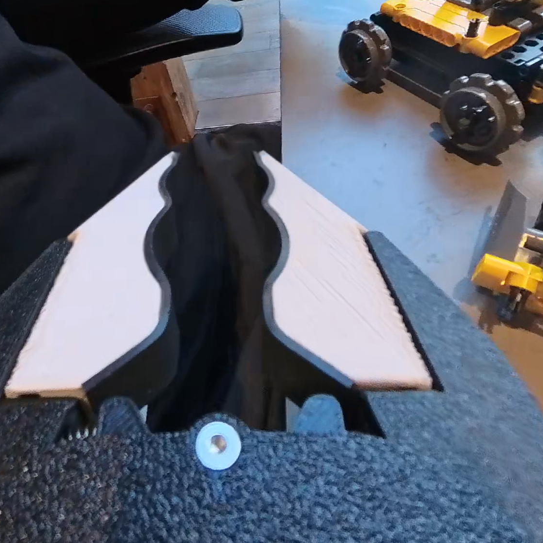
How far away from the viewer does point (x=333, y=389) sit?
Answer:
~2.8 inches
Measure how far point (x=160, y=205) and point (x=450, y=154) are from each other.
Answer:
~6.5 inches
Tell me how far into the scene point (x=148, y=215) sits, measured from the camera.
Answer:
~3.8 inches
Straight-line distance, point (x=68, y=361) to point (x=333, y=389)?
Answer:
~1.8 inches
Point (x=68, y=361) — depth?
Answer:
~2.6 inches
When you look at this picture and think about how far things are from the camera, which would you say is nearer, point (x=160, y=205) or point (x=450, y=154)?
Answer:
point (x=160, y=205)
